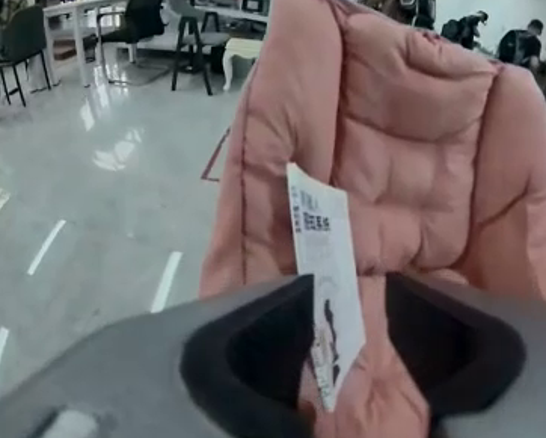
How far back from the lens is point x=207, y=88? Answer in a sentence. Measured from the camera, point x=207, y=88 is 167.2 cm away.
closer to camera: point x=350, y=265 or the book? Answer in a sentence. Of the two, point x=350, y=265 and the book, the one nearest the camera is the book.
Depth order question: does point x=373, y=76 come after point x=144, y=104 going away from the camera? No
